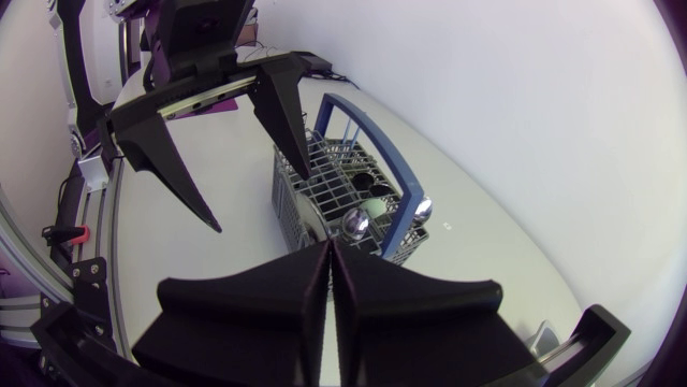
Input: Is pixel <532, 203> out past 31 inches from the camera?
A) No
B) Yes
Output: A
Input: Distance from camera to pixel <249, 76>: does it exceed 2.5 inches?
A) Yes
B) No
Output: A
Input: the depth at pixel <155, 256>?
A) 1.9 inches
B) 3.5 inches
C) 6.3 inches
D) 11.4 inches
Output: D
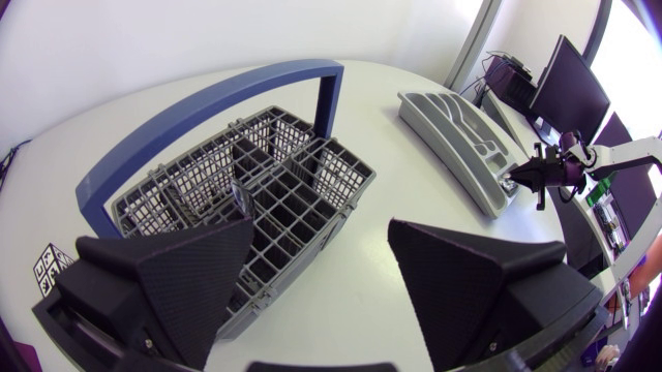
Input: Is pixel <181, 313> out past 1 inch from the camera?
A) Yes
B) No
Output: A
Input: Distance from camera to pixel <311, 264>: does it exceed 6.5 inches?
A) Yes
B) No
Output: A
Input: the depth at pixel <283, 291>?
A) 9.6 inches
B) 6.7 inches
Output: A
